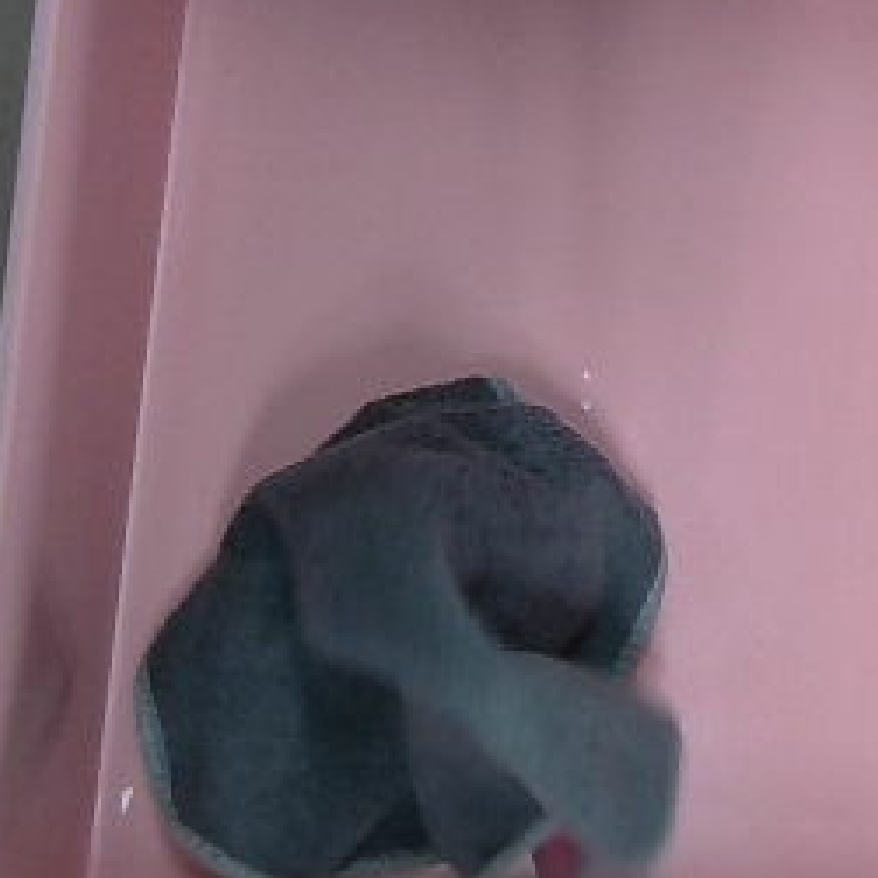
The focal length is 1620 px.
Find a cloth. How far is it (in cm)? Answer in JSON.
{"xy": [369, 613], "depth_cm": 33.6}
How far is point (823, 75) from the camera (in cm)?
42.4
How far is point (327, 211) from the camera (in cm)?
41.0
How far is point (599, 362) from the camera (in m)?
0.421
